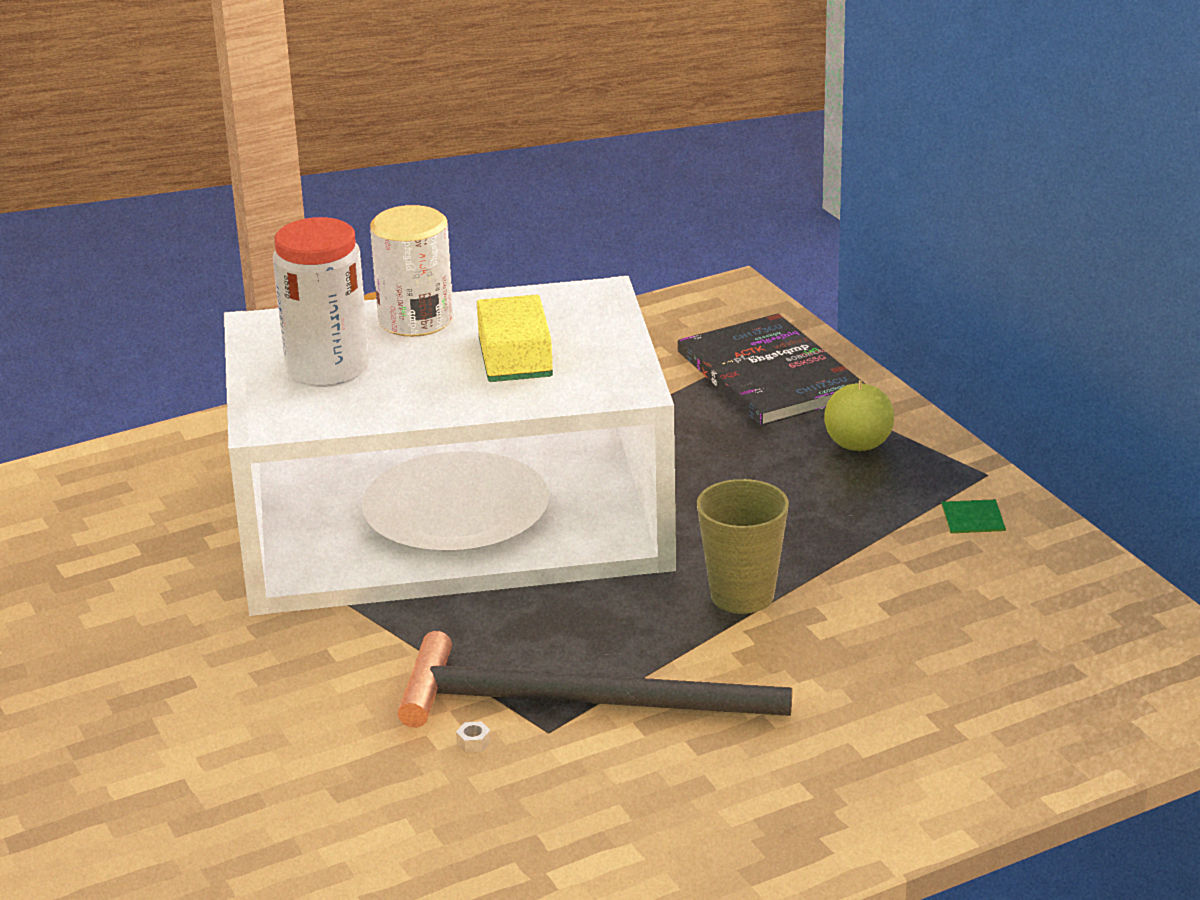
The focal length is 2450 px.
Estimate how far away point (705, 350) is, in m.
2.702
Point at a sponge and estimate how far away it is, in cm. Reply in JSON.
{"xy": [514, 338], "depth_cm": 229.5}
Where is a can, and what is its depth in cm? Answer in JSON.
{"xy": [412, 270], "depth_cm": 235.0}
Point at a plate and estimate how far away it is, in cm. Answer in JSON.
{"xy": [455, 500], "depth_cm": 243.4}
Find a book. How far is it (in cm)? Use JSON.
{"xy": [767, 367], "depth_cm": 266.5}
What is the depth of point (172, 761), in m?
2.123
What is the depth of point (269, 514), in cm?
242.9
